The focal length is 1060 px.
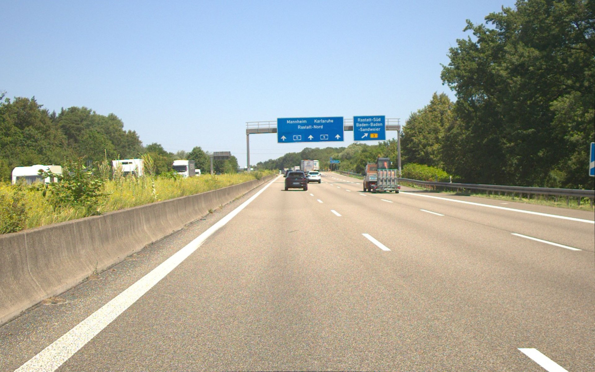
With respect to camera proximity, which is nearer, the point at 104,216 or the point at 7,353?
the point at 7,353

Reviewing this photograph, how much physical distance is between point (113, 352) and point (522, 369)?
11.2ft

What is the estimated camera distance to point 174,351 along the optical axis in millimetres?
9165

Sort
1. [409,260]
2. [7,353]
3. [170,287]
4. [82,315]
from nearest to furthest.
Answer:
[7,353] < [82,315] < [170,287] < [409,260]

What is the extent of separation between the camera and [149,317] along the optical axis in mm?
11332

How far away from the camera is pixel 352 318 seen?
36.4 ft

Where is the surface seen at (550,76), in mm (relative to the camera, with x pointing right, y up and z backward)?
(16710, 6878, -69679)

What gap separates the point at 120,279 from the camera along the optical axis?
1511cm

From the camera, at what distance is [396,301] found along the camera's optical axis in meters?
12.8

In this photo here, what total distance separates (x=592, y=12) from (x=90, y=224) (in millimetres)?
58646

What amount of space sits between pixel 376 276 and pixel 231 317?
4.93 metres

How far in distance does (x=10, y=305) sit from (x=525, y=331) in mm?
5118

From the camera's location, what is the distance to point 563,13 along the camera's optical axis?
69.2 meters

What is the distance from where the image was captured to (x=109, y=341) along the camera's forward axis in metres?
9.57

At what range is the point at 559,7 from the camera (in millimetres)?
71811

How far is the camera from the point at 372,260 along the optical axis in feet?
61.3

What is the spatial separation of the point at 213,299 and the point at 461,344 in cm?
417

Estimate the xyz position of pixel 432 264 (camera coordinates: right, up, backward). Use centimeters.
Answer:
(230, -138, -1786)

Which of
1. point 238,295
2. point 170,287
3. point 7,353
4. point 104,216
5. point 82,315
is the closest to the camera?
point 7,353

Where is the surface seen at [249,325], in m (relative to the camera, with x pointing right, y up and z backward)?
(-0.46, -1.43, -10.65)

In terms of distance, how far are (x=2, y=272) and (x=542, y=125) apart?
206 feet

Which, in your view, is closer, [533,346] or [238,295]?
[533,346]

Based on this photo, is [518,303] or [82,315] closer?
[82,315]
